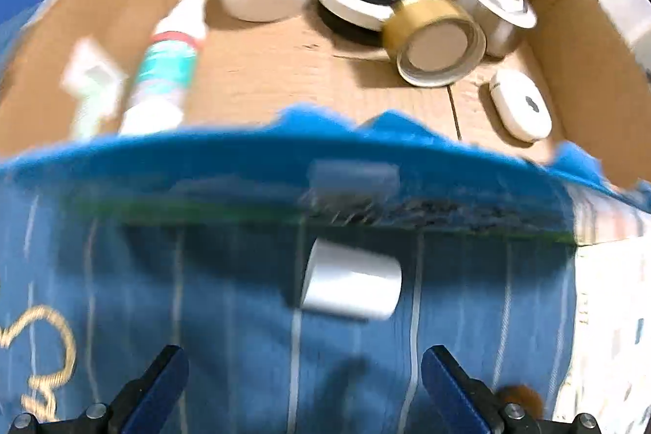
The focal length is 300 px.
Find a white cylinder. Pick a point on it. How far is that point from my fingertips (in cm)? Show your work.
Where the fingertips would meet: pixel (302, 338), depth ≈ 13.1 cm
White cylinder: pixel (350, 286), depth ≈ 13.3 cm
Ahead = object depth - fingertip depth = 13.3 - 13.1 = 0.2 cm
Right of the fingertips ≈ 2.2 cm
Down from the fingertips ≈ -2.3 cm
Distance = √(ahead² + right² + down²) = √(0.2² + 2.2² + (-2.3)²) = 3.2 cm
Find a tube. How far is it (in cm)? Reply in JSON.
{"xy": [162, 71], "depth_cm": 13.0}
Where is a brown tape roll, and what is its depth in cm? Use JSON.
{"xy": [441, 47], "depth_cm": 13.1}
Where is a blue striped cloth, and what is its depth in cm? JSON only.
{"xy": [228, 370], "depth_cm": 15.0}
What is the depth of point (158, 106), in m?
0.131
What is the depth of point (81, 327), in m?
0.147
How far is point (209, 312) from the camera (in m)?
0.151
